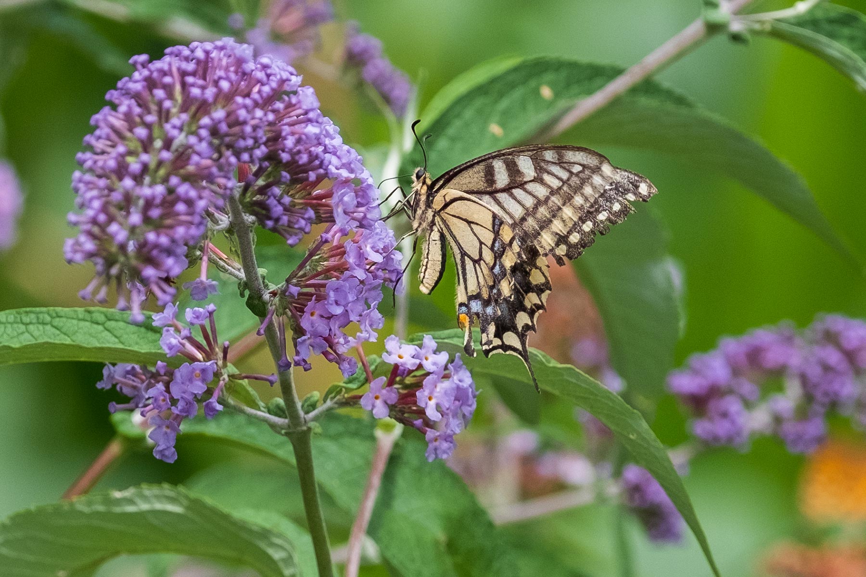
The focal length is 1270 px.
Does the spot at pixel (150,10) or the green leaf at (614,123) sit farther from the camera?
The farther one is the spot at pixel (150,10).
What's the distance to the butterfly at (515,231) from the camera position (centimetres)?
Estimated at 28.6 cm.
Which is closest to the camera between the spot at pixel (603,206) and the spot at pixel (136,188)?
The spot at pixel (136,188), it seems.
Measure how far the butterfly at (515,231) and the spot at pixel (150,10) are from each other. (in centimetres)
I'd say 14.3 cm.
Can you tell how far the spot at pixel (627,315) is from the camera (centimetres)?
Looks like 31.2 cm.
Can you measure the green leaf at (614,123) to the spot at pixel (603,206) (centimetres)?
My estimate is 2.8 cm.
